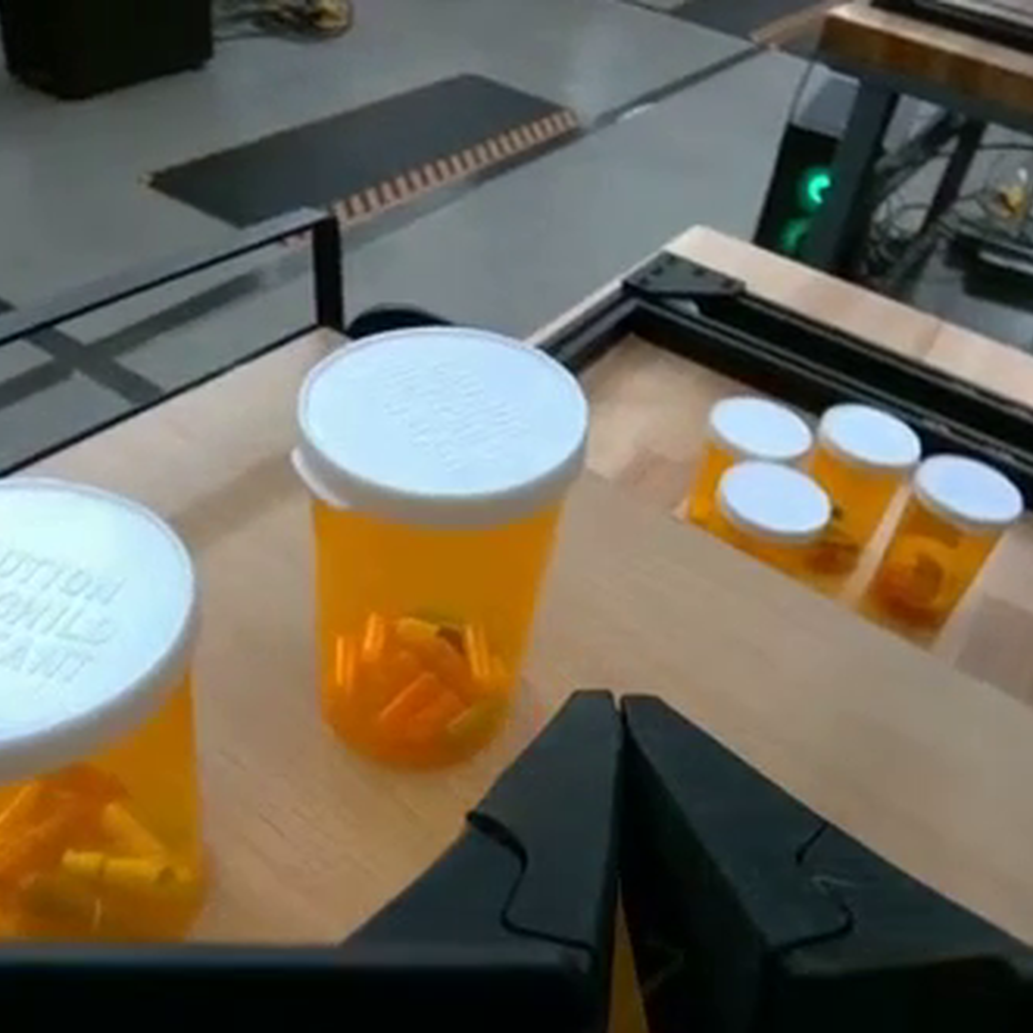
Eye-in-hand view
Measured across, the round white cap at <772, 500> comes to 4 centimeters.
The distance from the camera to the round white cap at <772, 500> is 37 centimeters.
